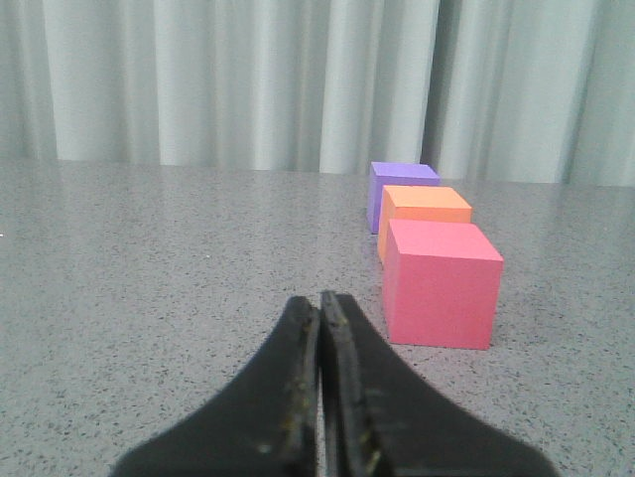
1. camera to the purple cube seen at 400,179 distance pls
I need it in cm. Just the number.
46.3
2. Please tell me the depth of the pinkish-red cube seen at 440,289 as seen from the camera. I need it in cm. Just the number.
28.7
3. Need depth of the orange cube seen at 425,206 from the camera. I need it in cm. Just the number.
36.9
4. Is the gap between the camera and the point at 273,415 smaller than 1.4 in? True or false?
false
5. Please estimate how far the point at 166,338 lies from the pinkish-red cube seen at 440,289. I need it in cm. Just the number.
16.6
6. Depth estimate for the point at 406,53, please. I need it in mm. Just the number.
670
